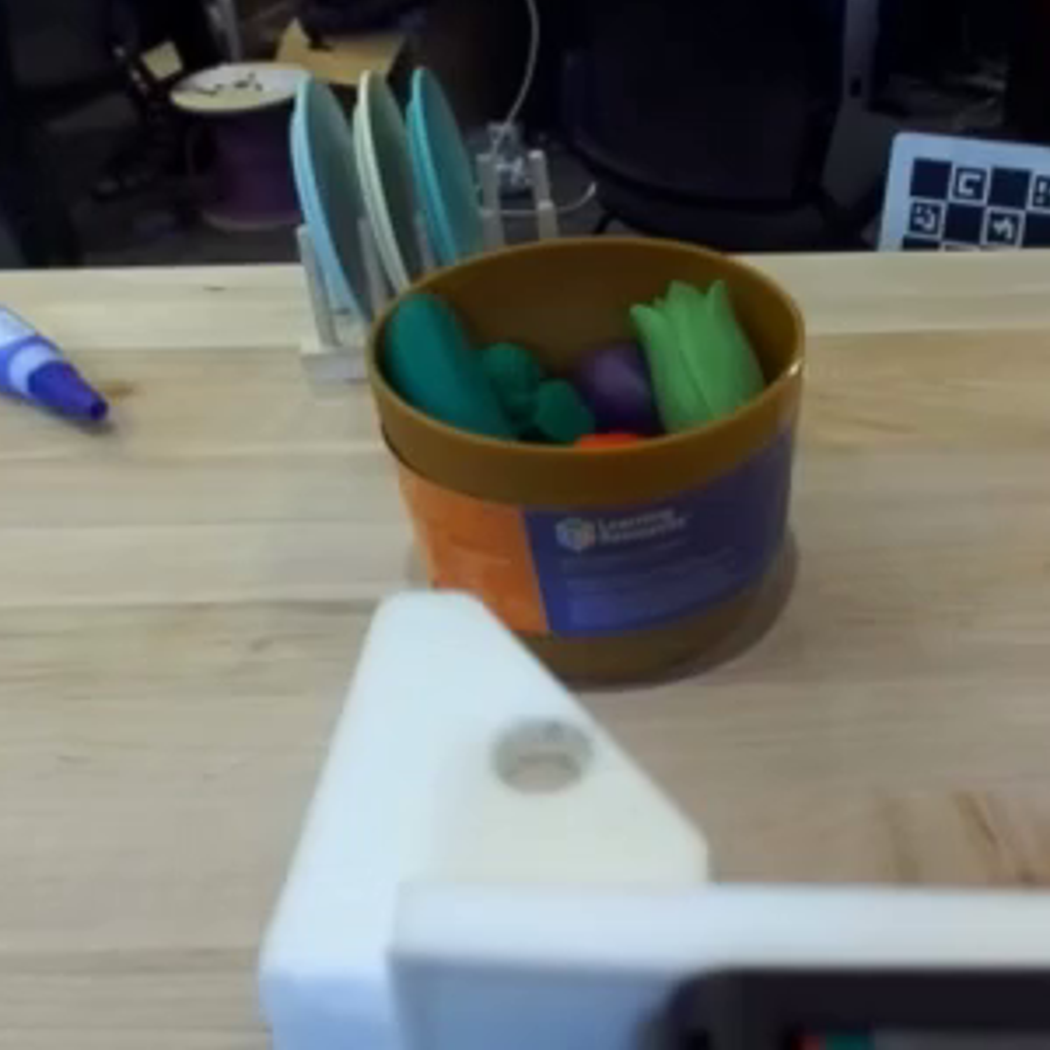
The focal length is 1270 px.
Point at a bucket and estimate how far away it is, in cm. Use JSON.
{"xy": [617, 544], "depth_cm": 36.8}
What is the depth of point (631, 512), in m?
0.361
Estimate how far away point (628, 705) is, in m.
0.404
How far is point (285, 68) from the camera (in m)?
2.946
